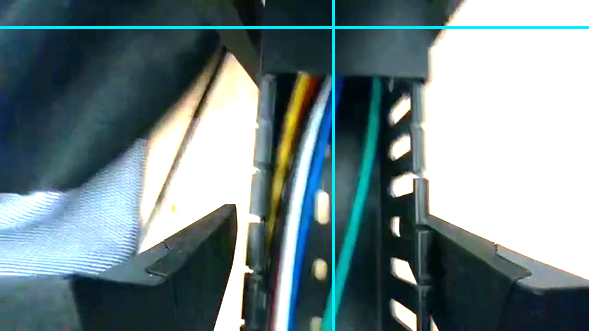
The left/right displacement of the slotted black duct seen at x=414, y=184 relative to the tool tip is 2.6 centimetres to the right.
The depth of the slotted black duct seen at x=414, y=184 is 9.1 centimetres.
